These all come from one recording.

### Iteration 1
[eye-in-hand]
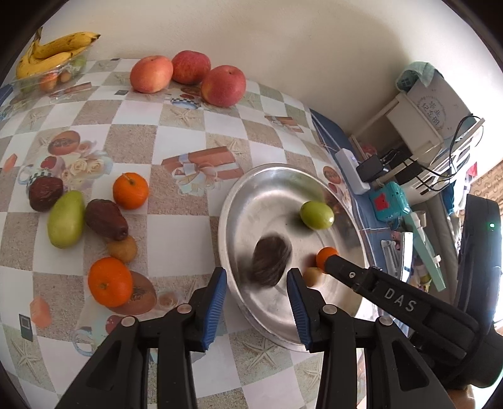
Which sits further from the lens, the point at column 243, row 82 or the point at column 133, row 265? point at column 243, row 82

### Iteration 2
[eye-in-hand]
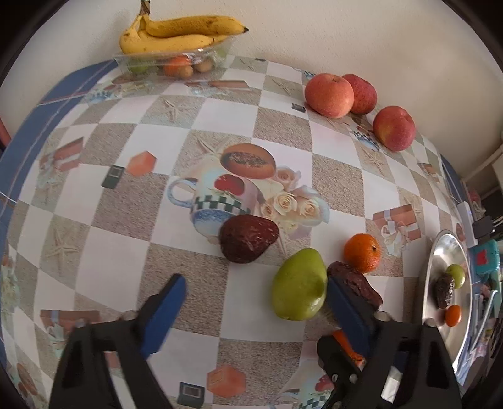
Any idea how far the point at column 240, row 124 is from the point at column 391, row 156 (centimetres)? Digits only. 23.6

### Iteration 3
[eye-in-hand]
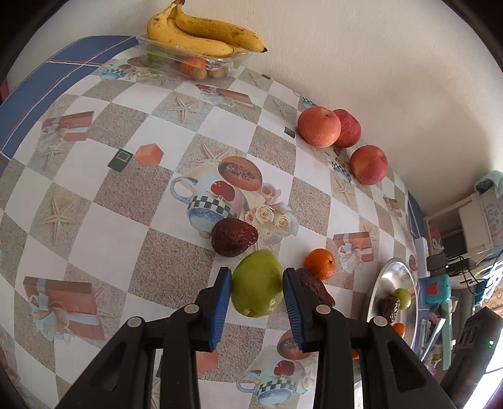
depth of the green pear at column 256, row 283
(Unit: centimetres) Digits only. 11.3

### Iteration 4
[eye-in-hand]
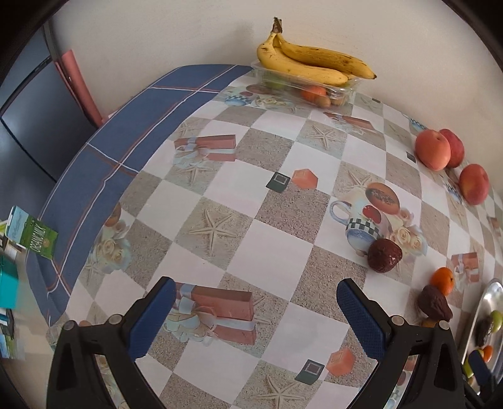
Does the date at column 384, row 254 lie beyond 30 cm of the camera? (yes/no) no
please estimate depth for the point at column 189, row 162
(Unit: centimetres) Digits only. 23.3
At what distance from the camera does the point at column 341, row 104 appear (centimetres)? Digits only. 27.9
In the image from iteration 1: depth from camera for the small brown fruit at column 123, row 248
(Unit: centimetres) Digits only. 12.7
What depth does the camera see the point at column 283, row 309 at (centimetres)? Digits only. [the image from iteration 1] 19.8
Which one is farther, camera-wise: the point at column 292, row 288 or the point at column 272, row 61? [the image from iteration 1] point at column 272, row 61
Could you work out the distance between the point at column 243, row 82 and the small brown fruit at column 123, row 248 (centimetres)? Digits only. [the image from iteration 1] 29.6
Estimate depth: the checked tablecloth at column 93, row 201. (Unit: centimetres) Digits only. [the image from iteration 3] 13.3
